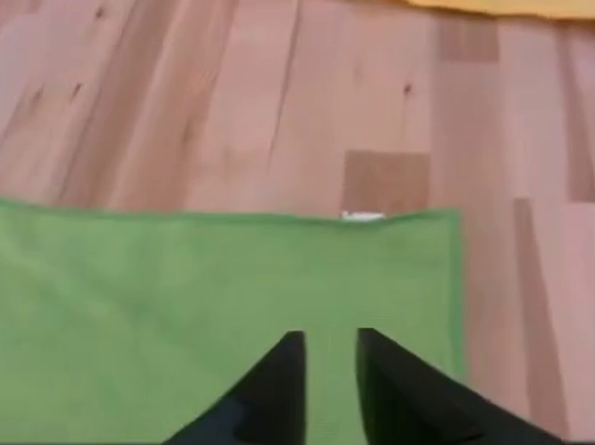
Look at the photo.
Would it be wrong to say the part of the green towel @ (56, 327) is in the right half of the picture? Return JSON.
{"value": "yes"}
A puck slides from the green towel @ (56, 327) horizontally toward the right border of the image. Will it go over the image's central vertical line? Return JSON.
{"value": "yes"}
